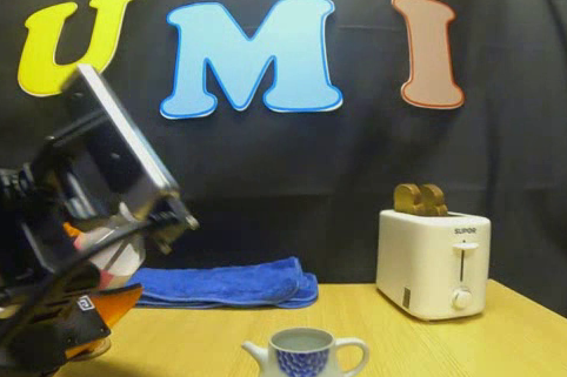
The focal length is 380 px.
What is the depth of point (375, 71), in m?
0.678
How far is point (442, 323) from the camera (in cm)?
48.6
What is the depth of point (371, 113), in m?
0.690
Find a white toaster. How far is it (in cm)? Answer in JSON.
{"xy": [433, 248], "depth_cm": 48.0}
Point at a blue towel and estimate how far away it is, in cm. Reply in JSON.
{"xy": [271, 283], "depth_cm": 62.7}
